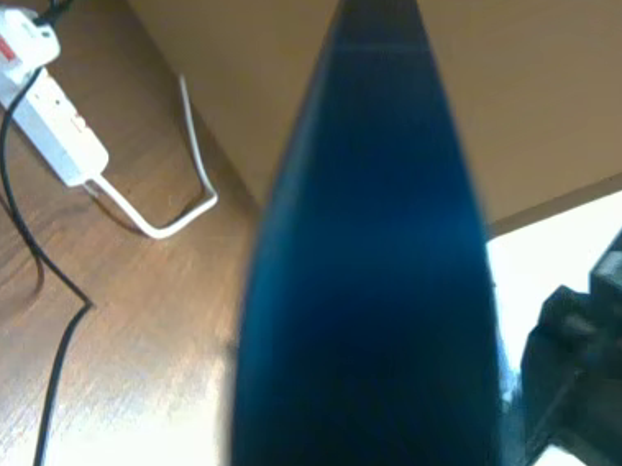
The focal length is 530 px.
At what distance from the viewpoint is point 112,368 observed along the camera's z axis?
1.585 ft

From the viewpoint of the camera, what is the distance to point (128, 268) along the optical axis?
0.57m

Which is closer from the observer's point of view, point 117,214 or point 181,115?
point 117,214

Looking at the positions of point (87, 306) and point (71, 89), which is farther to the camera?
point (71, 89)

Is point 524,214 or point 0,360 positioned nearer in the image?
point 0,360

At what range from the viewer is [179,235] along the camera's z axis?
69.2 cm

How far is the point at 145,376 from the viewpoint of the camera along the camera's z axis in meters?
0.51

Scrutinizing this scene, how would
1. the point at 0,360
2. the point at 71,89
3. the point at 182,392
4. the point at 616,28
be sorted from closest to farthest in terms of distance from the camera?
1. the point at 0,360
2. the point at 182,392
3. the point at 71,89
4. the point at 616,28

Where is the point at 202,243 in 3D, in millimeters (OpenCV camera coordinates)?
(-142, 15, 737)

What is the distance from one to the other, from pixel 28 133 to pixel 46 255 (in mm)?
121

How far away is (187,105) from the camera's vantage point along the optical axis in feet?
2.94

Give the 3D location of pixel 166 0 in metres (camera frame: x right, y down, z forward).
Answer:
(-0.217, -0.354, 0.860)

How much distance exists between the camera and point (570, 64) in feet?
2.63

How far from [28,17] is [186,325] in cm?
32.9

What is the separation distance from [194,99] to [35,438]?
64.1cm

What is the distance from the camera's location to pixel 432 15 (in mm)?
803

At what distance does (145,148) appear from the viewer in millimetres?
708

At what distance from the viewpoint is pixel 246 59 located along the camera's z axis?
87.7 cm

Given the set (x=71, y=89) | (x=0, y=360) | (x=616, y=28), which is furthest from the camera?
(x=616, y=28)

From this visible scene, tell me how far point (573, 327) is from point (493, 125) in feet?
2.42

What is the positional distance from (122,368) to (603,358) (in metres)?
0.42

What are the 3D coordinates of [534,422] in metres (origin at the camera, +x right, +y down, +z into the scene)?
(0.078, 0.066, 0.175)

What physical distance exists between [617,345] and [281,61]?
0.78 metres
